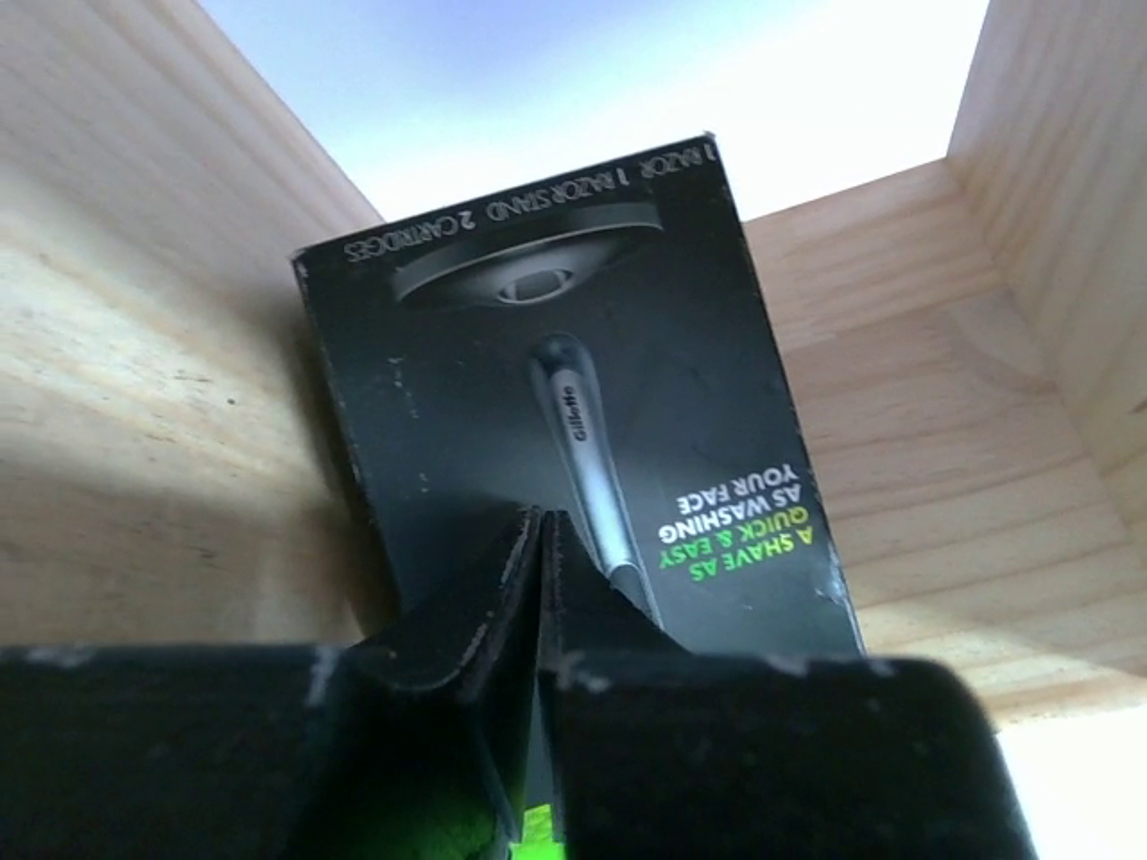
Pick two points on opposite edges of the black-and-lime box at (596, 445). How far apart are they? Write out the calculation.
True size ~ 9.7 cm
Edge pixels: (370, 509), (789, 391)
Size in the image = sqrt((789 - 370)**2 + (509 - 391)**2) = 435 px
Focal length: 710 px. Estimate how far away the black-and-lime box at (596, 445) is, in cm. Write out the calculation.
Distance = focal length * true size / size in the image = 710 * 9.7 / 435 = 15.8 cm
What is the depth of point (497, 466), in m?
0.157
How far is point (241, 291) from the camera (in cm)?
14.8
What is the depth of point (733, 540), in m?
0.157
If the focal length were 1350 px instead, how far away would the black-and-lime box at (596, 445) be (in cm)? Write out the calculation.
Distance = focal length * true size / size in the image = 1350 * 9.7 / 435 = 30.1 cm
